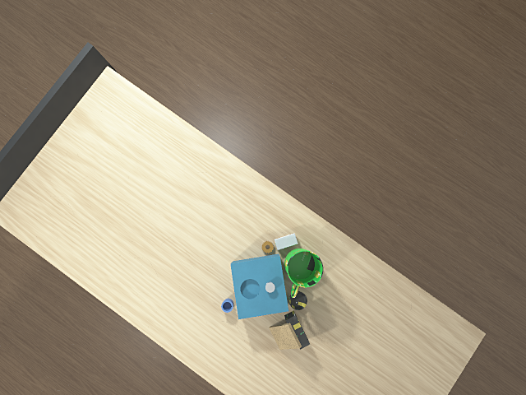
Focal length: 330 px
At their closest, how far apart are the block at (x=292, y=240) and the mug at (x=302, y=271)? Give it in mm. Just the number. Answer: 13
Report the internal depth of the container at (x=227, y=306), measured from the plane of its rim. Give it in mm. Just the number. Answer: 26
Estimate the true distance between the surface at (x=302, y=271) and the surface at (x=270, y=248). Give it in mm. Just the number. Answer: 117
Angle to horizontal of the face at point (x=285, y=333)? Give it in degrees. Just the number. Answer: 49
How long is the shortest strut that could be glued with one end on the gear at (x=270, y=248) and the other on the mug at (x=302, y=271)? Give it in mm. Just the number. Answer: 45
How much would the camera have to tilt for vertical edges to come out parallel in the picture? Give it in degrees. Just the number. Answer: 85
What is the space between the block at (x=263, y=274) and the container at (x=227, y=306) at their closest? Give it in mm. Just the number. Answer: 15
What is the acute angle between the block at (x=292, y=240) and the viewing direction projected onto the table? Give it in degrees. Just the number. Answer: 70
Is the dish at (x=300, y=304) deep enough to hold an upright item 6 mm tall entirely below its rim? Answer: Yep.
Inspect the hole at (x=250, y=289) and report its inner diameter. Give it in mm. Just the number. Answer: 55
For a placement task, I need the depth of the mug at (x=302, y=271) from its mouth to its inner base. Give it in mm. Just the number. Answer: 120
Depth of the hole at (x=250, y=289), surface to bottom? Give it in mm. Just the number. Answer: 12
